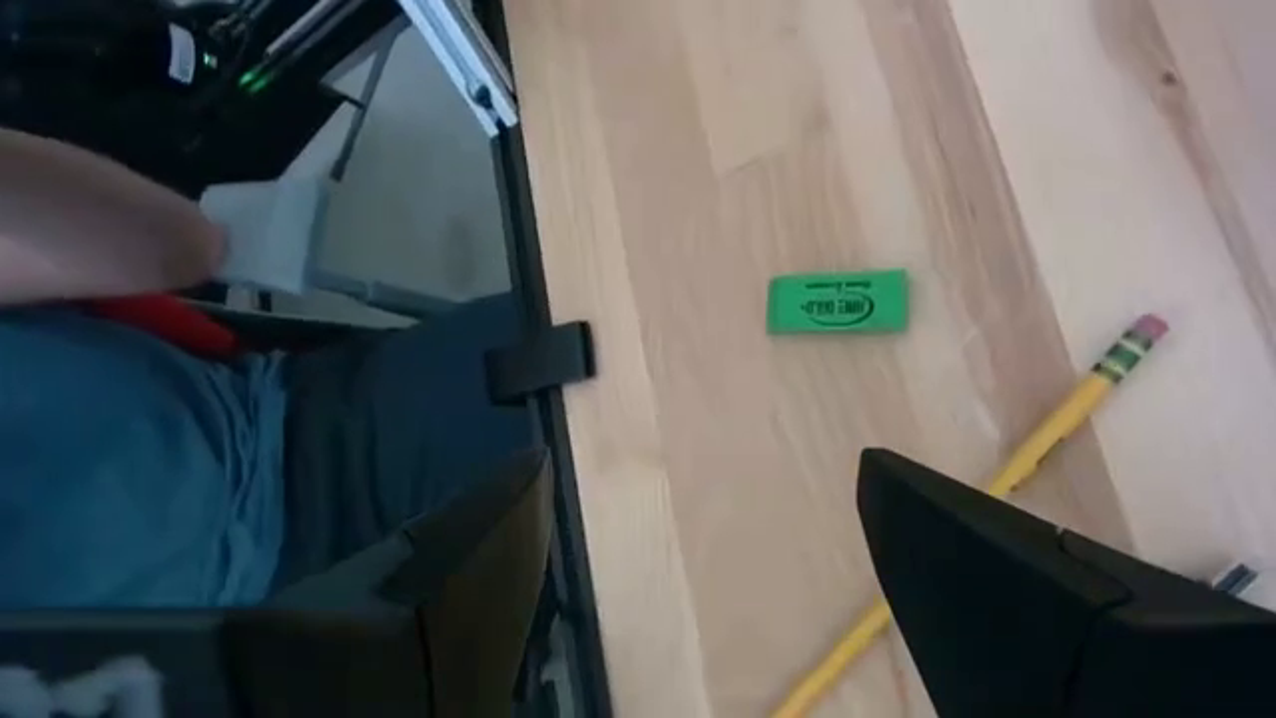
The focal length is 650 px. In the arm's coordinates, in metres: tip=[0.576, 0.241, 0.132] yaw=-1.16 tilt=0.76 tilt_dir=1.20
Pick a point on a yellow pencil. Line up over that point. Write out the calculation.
Yellow pencil: pixel (1039, 443)
Going straight down, the gripper lands at: (882, 465)
Error right in the image ≈ 0.044 m
Error up in the image ≈ 0.007 m
Image right, in the arm's axes = (cos(yaw), sin(yaw)) = (cos(-1.16), sin(-1.16)) = (0.399, -0.917)
Image up, in the arm's axes = (-sin(yaw), cos(yaw)) = (0.917, 0.399)
Move = error right × image right + error up × image up = 0.044 × (0.399, -0.917) + 0.007 × (0.917, 0.399) = (0.024, -0.038) m
New position = tip + move = (0.576, 0.241) + (0.024, -0.038) = (0.600, 0.203) m
Length of the move = √(0.024² + (-0.038)²) = 0.045 m
Already lined up (within 0.02 m)? 0.045 ≥ 0.02, so no
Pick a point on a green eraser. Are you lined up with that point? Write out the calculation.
Green eraser: pixel (838, 302)
Going straight down, the gripper lands at: (882, 465)
Error right in the image ≈ -0.010 m
Error up in the image ≈ 0.055 m
Image right, in the arm's axes = (cos(yaw), sin(yaw)) = (cos(-1.16), sin(-1.16)) = (0.399, -0.917)
Image up, in the arm's axes = (-sin(yaw), cos(yaw)) = (0.917, 0.399)
Move = error right × image right + error up × image up = -0.010 × (0.399, -0.917) + 0.055 × (0.917, 0.399) = (0.046, 0.031) m
New position = tip + move = (0.576, 0.241) + (0.046, 0.031) = (0.622, 0.272) m
Length of the move = √(0.046² + 0.031²) = 0.055 m
Lined up (within 0.02 m)? 0.055 ≥ 0.02, so no
